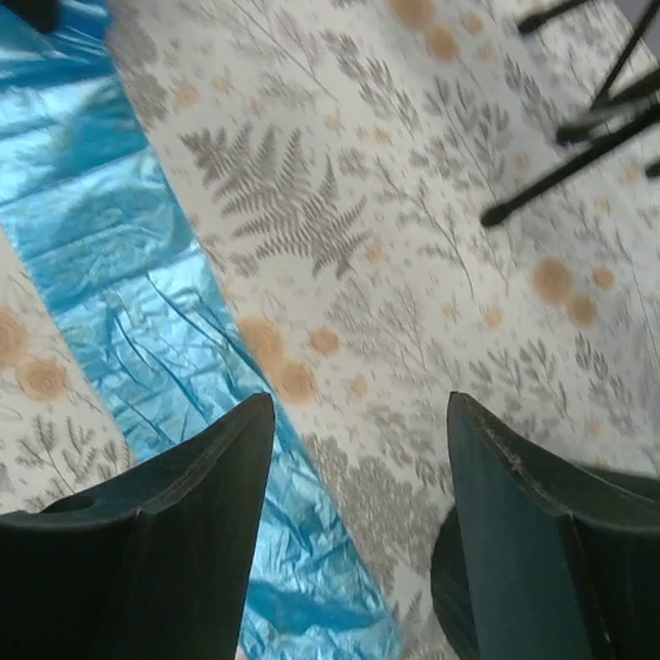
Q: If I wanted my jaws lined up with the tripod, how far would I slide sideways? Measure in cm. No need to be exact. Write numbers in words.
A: Seventeen centimetres to the right.
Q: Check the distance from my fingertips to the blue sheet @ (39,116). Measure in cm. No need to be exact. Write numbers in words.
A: Thirty-six centimetres.
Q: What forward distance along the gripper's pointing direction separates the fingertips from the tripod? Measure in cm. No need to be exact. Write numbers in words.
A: Twenty-three centimetres.
